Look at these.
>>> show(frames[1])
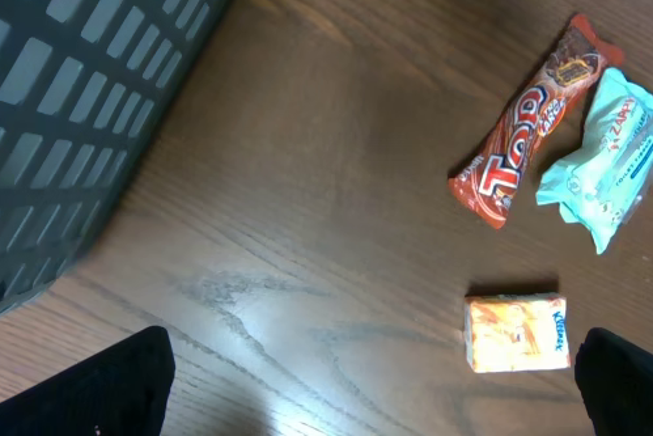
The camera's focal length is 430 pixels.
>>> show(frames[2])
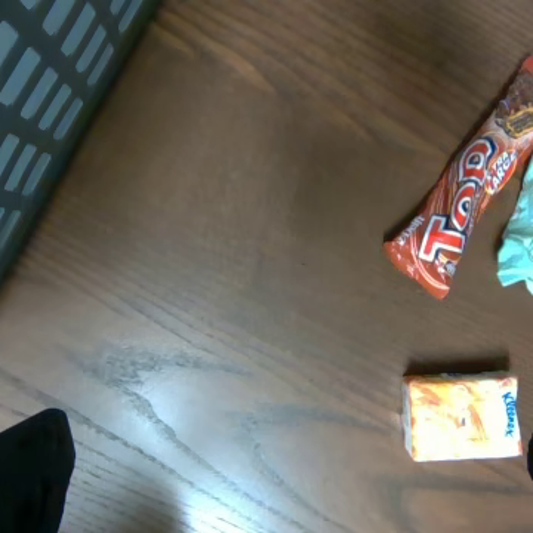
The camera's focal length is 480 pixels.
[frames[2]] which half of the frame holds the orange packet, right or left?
Right.
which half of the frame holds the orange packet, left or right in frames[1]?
Right.
